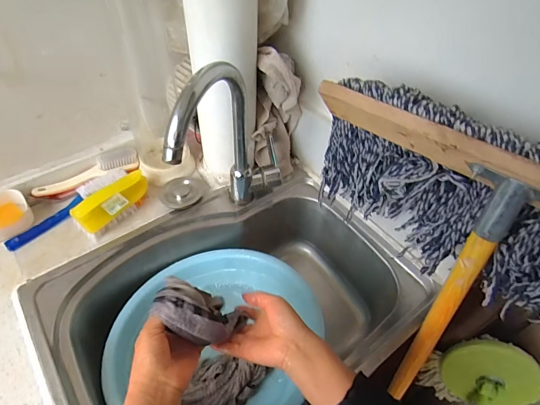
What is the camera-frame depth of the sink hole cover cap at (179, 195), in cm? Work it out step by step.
Edge pixels: (159, 199), (206, 187)
Physical span across the view ~ 9.4 cm
Span in pixels = sqrt((206 - 159)**2 + (199 - 187)**2) = 49 px
Focal length ~ 360 px
Depth = focal length * physical span / span in pixels = 360 * 9.4 / 49 = 69.1 cm
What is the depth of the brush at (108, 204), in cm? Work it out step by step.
Edge pixels: (79, 227), (144, 176)
Physical span across the view ~ 15.3 cm
Span in pixels = sqrt((144 - 79)**2 + (227 - 176)**2) = 83 px
Depth = focal length * physical span / span in pixels = 360 * 15.3 / 83 = 66.4 cm
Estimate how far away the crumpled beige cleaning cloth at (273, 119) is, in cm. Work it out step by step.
Edge pixels: (289, 56), (283, 176)
Physical span across the view ~ 22.8 cm
Span in pixels = sqrt((289 - 283)**2 + (176 - 56)**2) = 120 px
Depth = focal length * physical span / span in pixels = 360 * 22.8 / 120 = 68.4 cm
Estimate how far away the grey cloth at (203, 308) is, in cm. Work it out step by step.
Edge pixels: (155, 294), (234, 333)
Physical span across the view ~ 11.7 cm
Span in pixels = sqrt((234 - 155)**2 + (333 - 294)**2) = 88 px
Depth = focal length * physical span / span in pixels = 360 * 11.7 / 88 = 47.9 cm
